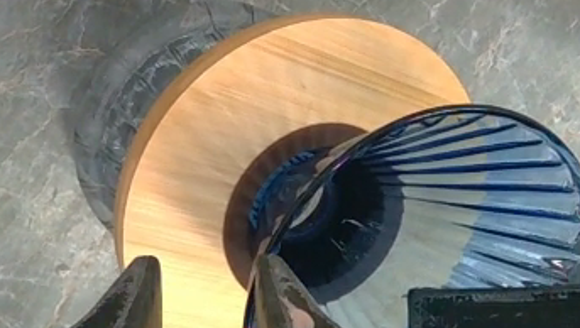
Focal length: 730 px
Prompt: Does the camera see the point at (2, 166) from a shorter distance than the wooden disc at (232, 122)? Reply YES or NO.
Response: NO

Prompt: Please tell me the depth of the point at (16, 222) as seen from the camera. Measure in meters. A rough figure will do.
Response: ~0.29 meters

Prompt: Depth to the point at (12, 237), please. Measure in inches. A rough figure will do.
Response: ~12 inches

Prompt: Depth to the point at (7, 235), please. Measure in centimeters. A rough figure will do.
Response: ~29 centimeters

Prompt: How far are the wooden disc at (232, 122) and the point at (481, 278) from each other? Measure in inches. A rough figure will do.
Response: ~3 inches

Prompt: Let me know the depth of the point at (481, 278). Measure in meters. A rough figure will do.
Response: ~0.22 meters

